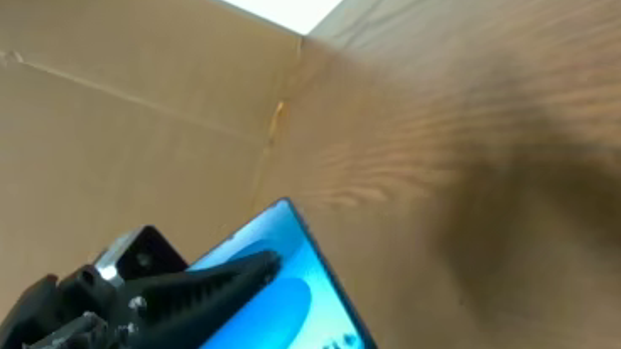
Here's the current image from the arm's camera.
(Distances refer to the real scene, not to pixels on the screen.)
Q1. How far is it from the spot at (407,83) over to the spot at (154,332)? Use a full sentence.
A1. The distance separating the spot at (407,83) and the spot at (154,332) is roughly 36.2 centimeters.

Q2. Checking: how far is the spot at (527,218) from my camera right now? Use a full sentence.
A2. The spot at (527,218) lies at roughly 30.3 centimeters from the camera.

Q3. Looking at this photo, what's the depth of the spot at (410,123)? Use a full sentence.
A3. In camera coordinates, the spot at (410,123) has a depth of 48.3 centimeters.

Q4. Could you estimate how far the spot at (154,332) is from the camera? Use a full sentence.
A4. The estimated depth of the spot at (154,332) from the camera is 22.2 centimeters.

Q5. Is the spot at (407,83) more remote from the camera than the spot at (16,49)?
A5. nope

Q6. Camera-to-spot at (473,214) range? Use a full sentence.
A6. The z-distance from the camera to the spot at (473,214) is 35.4 centimeters.

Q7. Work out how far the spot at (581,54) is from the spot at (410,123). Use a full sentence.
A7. Taking depth into account, the spot at (581,54) and the spot at (410,123) are 19.7 centimeters apart.

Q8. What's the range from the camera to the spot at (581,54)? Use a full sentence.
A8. Relative to the camera, the spot at (581,54) sits at a depth of 29.9 centimeters.

